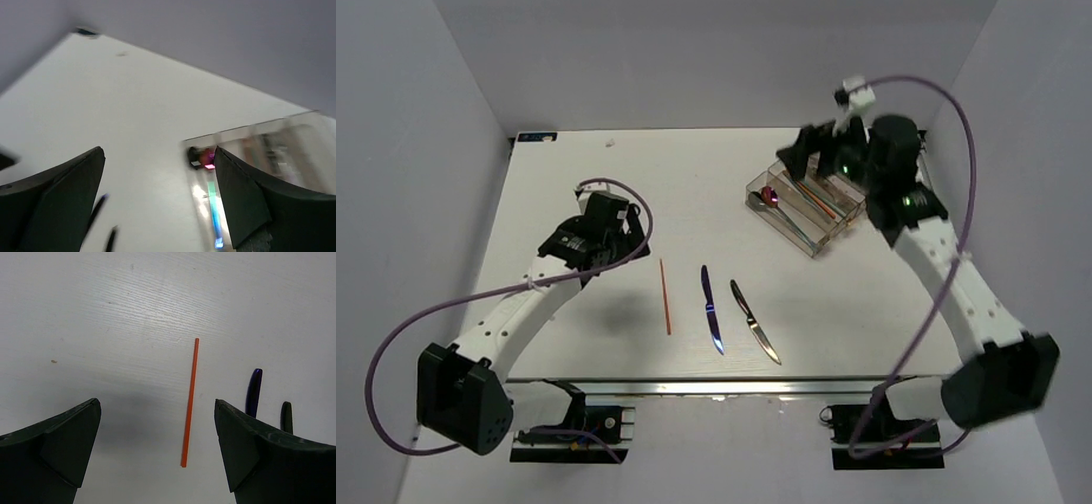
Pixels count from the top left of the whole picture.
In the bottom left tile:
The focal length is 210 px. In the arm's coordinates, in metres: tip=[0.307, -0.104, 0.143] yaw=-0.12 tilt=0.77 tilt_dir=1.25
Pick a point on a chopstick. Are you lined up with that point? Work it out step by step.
Chopstick: at (190, 401)
Going straight down, the gripper lands at: (142, 380)
Gap right in the image ~ 0.066 m
Gap up in the image ~ -0.032 m
Image right, in the arm's axes = (cos(yaw), sin(yaw)) = (cos(-0.12), sin(-0.12)) = (0.993, -0.120)
Image up, in the arm's axes = (-sin(yaw), cos(yaw)) = (0.120, 0.993)
Move = gap right * image right + gap up * image up = 0.066 * (0.993, -0.120) + (-0.032) * (0.120, 0.993) = (0.062, -0.040) m
Goal = tip + move = (0.307, -0.104) + (0.062, -0.040) = (0.369, -0.144) m
Distance to move = sqrt(0.062**2 + (-0.040)**2) = 0.074 m
Lined up (within 0.02 m)? 0.074 >= 0.02, so no
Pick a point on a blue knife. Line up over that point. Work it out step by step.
Blue knife: at (253, 390)
Going straight down, the gripper lands at: (142, 380)
Gap right in the image ~ 0.161 m
Gap up in the image ~ -0.018 m
Image right, in the arm's axes = (cos(yaw), sin(yaw)) = (cos(-0.12), sin(-0.12)) = (0.993, -0.120)
Image up, in the arm's axes = (-sin(yaw), cos(yaw)) = (0.120, 0.993)
Move = gap right * image right + gap up * image up = 0.161 * (0.993, -0.120) + (-0.018) * (0.120, 0.993) = (0.158, -0.037) m
Goal = tip + move = (0.307, -0.104) + (0.158, -0.037) = (0.465, -0.141) m
Distance to move = sqrt(0.158**2 + (-0.037)**2) = 0.162 m
Lined up to begin with (within 0.02 m)? 0.162 >= 0.02, so no
